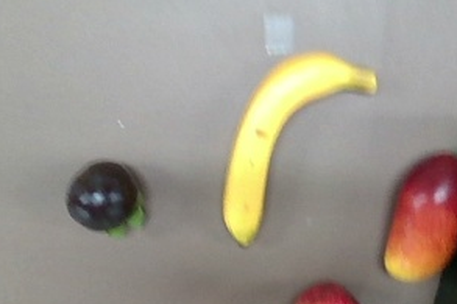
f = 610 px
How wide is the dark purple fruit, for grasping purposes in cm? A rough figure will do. 6cm
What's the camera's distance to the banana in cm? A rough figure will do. 50cm
